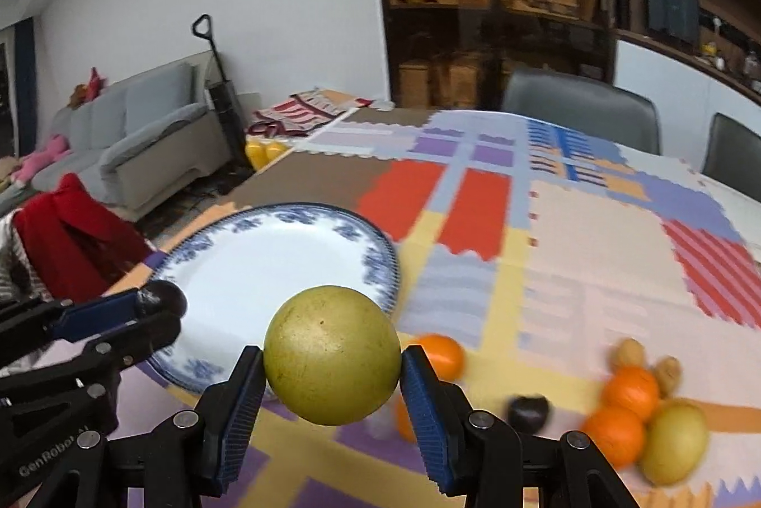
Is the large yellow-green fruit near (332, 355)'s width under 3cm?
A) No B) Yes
A
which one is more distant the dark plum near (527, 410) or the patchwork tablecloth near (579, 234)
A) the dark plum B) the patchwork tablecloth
B
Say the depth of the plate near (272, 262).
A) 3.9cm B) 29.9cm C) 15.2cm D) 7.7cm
B
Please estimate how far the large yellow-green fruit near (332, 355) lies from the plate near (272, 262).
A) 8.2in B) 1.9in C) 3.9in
A
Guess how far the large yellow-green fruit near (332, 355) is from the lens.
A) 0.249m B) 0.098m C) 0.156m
B
